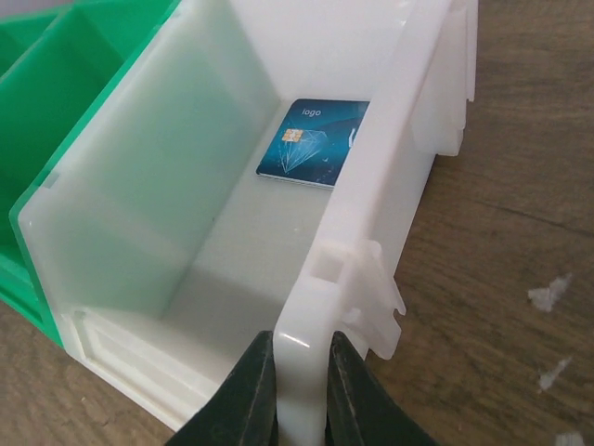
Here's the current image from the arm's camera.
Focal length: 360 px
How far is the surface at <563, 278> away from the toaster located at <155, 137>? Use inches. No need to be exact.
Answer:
no toaster in this image
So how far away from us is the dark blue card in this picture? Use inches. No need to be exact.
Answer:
~7in
